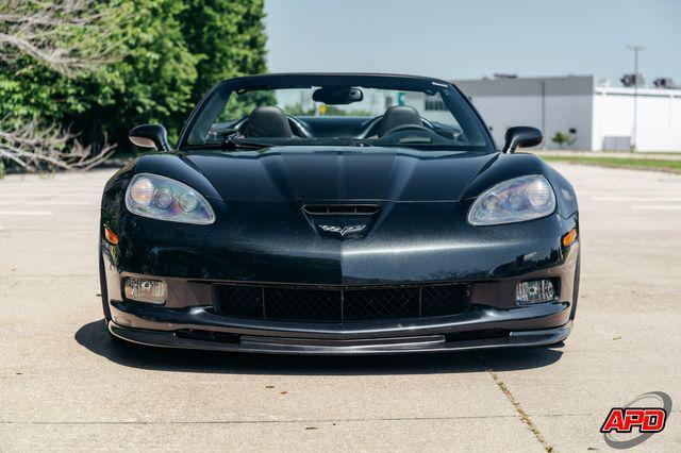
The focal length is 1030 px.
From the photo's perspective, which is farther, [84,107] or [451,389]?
[84,107]

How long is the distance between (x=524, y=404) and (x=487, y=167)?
1.27m

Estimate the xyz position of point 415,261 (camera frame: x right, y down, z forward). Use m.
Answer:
(0.30, 0.14, 4.09)

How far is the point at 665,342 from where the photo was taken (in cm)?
500

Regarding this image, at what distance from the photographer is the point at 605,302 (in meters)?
6.27

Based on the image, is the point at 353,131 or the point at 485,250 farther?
the point at 353,131

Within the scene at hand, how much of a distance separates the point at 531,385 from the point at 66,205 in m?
11.5

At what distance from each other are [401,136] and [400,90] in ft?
1.90

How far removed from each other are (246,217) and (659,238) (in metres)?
7.01

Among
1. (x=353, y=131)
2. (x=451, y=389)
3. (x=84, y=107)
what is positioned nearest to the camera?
(x=451, y=389)

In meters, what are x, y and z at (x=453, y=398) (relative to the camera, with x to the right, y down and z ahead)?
(0.43, 0.66, 3.92)

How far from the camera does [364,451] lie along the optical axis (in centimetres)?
324

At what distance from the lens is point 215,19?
3916 centimetres

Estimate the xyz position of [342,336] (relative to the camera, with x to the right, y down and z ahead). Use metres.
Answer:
(0.01, 0.44, 4.10)

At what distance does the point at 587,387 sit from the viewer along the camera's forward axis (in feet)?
13.4

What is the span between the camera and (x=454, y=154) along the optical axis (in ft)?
16.4

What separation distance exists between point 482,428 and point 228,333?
1.17 metres

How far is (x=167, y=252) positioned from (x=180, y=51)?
3000 centimetres

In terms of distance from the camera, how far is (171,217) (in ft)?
14.1

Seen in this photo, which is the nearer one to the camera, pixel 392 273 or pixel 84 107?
pixel 392 273

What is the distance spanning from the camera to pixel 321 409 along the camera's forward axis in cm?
375

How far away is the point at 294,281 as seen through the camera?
4.06 m

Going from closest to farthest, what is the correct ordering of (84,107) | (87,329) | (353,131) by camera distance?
(87,329)
(353,131)
(84,107)
